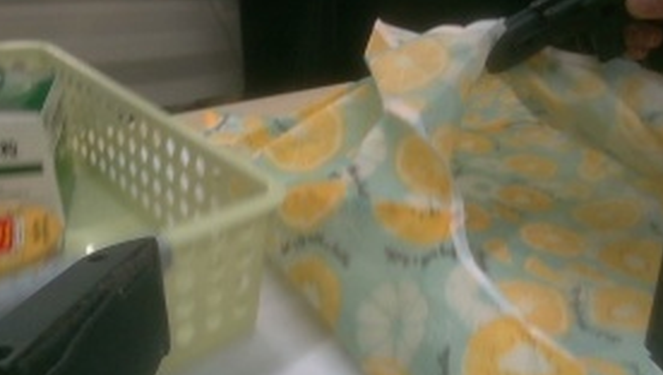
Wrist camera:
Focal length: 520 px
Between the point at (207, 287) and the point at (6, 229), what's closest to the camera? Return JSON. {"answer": "point at (207, 287)"}
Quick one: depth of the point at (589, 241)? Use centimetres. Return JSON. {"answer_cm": 35.1}
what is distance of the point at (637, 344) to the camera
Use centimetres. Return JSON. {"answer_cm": 27.6}
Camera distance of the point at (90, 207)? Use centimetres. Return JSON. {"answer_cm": 35.5}
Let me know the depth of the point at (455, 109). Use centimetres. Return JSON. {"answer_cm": 29.7}
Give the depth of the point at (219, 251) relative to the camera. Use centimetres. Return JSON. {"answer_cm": 22.2}
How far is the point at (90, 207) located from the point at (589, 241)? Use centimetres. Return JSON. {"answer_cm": 34.0}
